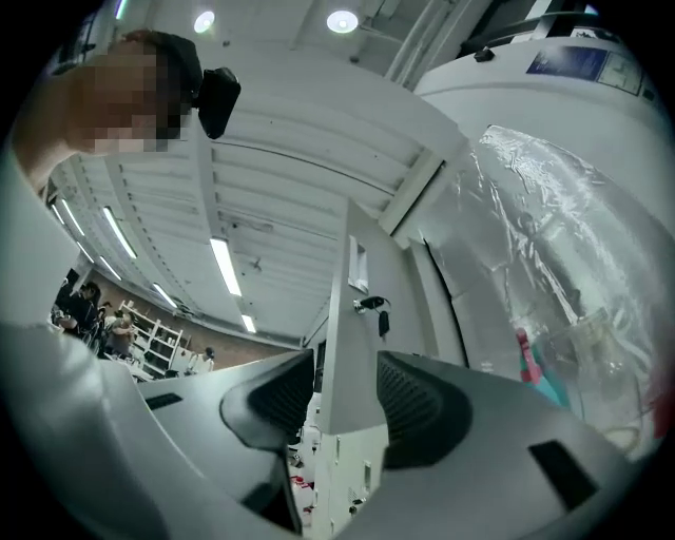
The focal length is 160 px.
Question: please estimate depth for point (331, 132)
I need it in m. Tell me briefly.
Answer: 1.05 m from the camera.

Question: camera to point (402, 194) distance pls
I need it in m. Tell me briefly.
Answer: Looks like 1.31 m.

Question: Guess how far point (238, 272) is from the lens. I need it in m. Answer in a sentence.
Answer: I'd say 2.59 m.

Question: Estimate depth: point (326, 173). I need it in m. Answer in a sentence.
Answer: I'd estimate 1.33 m.

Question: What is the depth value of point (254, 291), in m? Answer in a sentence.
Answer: I'd say 3.05 m.

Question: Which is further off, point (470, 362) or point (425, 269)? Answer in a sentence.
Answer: Point (425, 269) is the more distant one.

